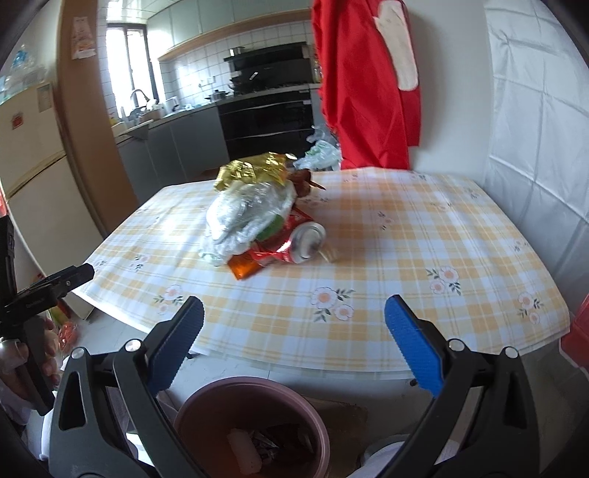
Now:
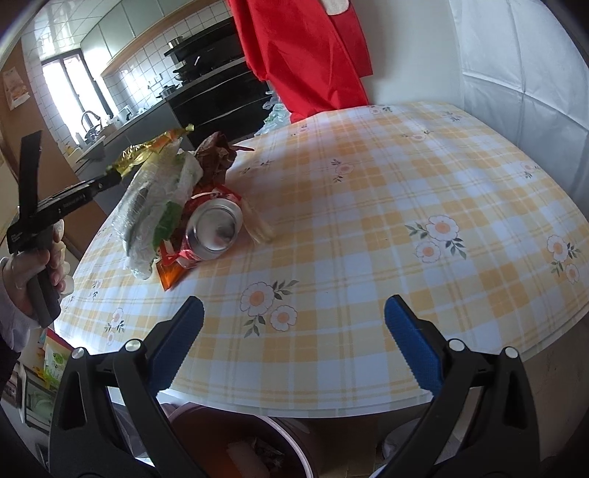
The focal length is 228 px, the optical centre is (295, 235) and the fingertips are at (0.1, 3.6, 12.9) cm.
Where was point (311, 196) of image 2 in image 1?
[364, 236]
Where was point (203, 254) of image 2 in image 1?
[295, 258]
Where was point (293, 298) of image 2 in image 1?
[351, 300]
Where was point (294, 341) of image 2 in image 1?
[351, 327]
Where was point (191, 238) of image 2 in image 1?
[292, 245]
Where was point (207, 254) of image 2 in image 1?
[298, 258]
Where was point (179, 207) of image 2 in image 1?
[283, 220]
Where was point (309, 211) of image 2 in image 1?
[362, 246]
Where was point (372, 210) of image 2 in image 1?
[405, 255]
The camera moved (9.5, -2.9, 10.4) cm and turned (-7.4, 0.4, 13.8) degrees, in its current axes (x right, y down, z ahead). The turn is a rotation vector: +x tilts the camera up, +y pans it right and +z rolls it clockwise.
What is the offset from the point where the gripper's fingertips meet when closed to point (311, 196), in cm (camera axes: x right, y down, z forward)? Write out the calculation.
Same point in image 1: (364, 236)
Lens distortion: small
Without the rotation = (364, 236) rotated by (7.4, -0.4, -13.8) degrees = (358, 190)
Shift in x = 358 - 311 = 47 px
Pixels from centre = 358 - 295 = 63 px
Depth = (focal length · move right - pixels from centre · move ahead) / shift = (228 · 9.5 - 63 · 10.4) / 47 = (2166 - 655.2) / 47 = 1510.8 / 47 = 32.1 cm
Right of the camera ≈ 2.4 cm
Down from the camera ≈ -5.7 cm
From the fingertips = (right, down, depth) - fingertips = (2.4, -5.7, 32.1) - (0.1, 3.6, 12.9) = (2.3, -9.3, 19.2) cm
Between the fingers? no
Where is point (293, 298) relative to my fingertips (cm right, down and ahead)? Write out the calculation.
Same point in image 1: (351, 300)
Lens distortion: too large to triangulate
Depth ≈ 21.5 cm
Right of the camera ≈ -0.2 cm
Down from the camera ≈ 6.1 cm
From the fingertips = (right, down, depth) - fingertips = (-0.2, 6.1, 21.5) - (0.1, 3.6, 12.9) = (-0.3, 2.5, 8.6) cm
Between the fingers? no
